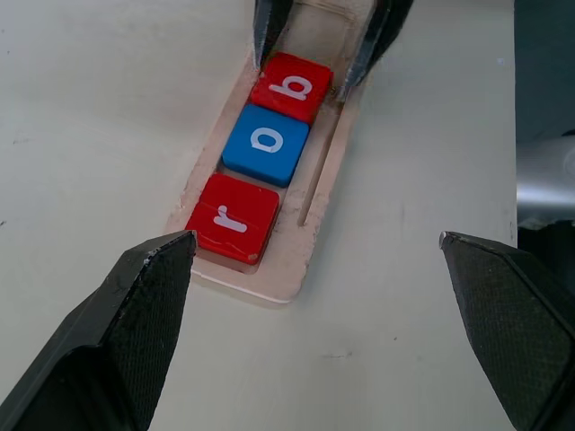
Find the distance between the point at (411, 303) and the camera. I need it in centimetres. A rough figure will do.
14

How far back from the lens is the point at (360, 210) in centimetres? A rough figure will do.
16

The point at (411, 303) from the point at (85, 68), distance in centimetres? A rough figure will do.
19

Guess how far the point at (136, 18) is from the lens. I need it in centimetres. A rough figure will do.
19

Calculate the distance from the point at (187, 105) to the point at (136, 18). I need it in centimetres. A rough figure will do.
6

